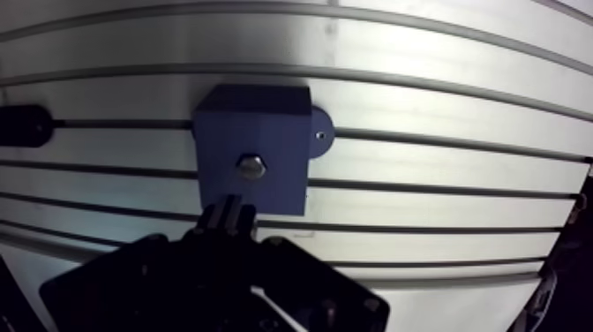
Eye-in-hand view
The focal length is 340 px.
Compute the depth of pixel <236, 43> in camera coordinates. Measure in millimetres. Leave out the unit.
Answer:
247
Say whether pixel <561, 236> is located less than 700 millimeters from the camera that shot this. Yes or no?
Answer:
Yes.
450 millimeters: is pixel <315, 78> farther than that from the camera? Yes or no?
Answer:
No.
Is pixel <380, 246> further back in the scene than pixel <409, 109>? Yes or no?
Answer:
Yes.
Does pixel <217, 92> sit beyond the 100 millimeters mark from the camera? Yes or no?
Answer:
Yes.
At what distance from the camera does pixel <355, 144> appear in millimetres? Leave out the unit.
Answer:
286
